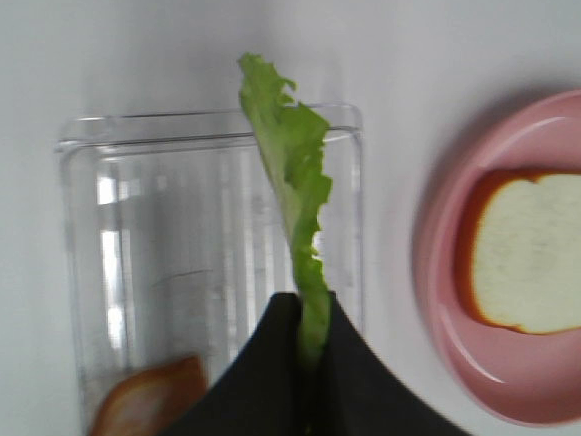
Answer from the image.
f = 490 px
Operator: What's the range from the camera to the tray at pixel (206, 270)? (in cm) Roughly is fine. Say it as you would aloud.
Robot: twenty-seven centimetres
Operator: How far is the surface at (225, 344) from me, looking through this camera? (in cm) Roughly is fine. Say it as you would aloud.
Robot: twenty-eight centimetres
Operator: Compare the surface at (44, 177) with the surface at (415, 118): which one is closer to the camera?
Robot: the surface at (44, 177)
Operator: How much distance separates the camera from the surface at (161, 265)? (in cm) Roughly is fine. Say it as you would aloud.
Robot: twenty-seven centimetres
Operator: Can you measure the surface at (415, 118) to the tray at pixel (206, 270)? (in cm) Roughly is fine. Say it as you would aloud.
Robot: fifteen centimetres
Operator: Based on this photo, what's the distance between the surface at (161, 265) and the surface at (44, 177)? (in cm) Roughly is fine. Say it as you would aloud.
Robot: seven centimetres
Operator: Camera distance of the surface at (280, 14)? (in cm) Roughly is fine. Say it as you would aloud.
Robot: twenty-six centimetres
